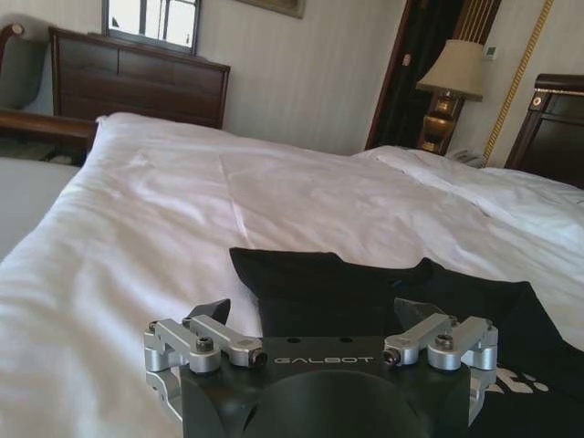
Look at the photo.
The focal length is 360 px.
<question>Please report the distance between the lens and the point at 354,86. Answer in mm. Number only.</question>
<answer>3524</answer>
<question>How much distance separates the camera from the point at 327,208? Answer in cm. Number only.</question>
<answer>79.0</answer>
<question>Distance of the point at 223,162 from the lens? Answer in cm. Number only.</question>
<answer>93.2</answer>
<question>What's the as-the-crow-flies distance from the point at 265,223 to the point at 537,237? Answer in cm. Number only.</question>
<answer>73.3</answer>
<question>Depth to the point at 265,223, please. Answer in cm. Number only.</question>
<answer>62.4</answer>
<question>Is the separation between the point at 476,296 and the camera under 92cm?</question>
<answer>yes</answer>
